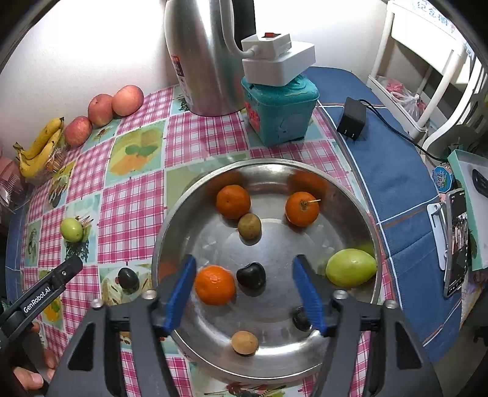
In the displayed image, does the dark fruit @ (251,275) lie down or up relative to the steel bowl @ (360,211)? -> down
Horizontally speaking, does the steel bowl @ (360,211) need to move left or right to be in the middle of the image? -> left
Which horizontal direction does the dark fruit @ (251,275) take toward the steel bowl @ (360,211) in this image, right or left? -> right
